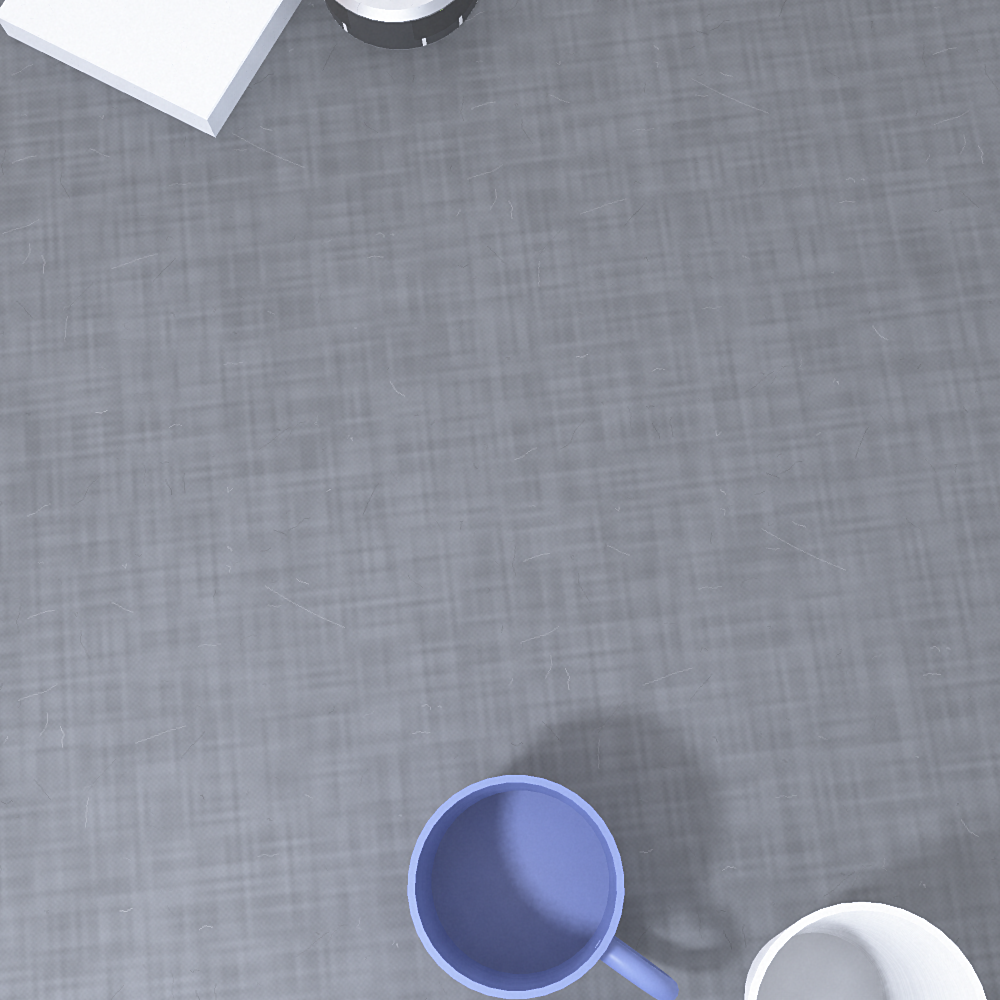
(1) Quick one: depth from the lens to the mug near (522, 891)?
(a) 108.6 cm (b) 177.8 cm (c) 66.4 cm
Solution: c
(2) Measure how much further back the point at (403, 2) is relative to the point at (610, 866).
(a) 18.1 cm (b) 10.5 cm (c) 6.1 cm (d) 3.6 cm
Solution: b
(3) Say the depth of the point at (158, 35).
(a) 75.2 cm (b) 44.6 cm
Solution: a
